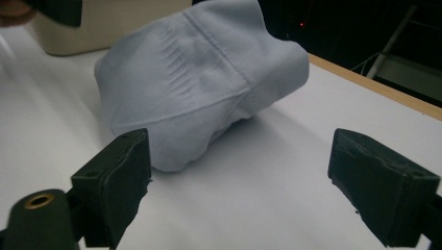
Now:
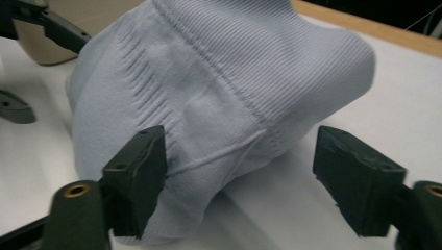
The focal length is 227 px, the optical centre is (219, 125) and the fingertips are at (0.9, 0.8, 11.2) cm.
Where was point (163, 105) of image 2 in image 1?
[186, 74]
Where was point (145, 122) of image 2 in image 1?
[174, 83]
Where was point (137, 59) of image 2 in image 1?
[171, 46]
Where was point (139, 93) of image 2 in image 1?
[171, 66]
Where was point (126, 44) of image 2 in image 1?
[163, 36]
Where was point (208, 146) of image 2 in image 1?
[217, 95]
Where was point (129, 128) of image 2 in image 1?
[163, 86]
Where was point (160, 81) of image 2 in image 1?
[185, 60]
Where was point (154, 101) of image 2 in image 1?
[181, 71]
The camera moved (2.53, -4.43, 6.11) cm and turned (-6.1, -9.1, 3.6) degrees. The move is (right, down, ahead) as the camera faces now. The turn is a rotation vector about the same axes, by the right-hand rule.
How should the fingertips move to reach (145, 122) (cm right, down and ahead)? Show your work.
Match in image 1: (174, 83)
Lens distortion: small
With the camera's turn undone = (174, 83) rotated by (6.1, 9.1, -3.6) degrees = (207, 60)
Parallax in x = 207 - 145 = 62 px
Pixels from centre = 207 - 219 = -12 px
Depth = (focal length · move right - pixels from centre · move ahead) / parallax = (227 · 2.53 - (-12) · 6.11) / 62 = (574.31 - (-73.32)) / 62 = 647.63 / 62 = 10.4 cm
Right of the camera = (x - centre x) · depth / focal length = (145 - 219) · 10.4 / 227 = -3.4 cm
Down from the camera = (y - centre y) · depth / focal length = (122 - 125) · 10.4 / 227 = -0.1 cm
Offset = (right, down, depth) - fingertips = (-3.4, -0.1, 10.4) - (0.9, 0.8, 11.2) = (-4.3, -0.9, -0.8) cm
Between the fingers? maybe
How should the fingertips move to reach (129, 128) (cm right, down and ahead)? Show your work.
Match in image 1: (163, 86)
Lens distortion: small
With the camera's turn undone = (163, 86) rotated by (6.1, 9.1, -3.6) degrees = (196, 64)
Parallax in x = 196 - 129 = 67 px
Pixels from centre = 196 - 219 = -23 px
Depth = (focal length · move right - pixels from centre · move ahead) / parallax = (227 · 2.53 - (-23) · 6.11) / 67 = (574.31 - (-140.53)) / 67 = 714.84 / 67 = 10.7 cm
Right of the camera = (x - centre x) · depth / focal length = (129 - 219) · 10.7 / 227 = -4.2 cm
Down from the camera = (y - centre y) · depth / focal length = (128 - 125) · 10.7 / 227 = 0.1 cm
Offset = (right, down, depth) - fingertips = (-4.2, 0.1, 10.7) - (0.9, 0.8, 11.2) = (-5.1, -0.7, -0.5) cm
Between the fingers? no
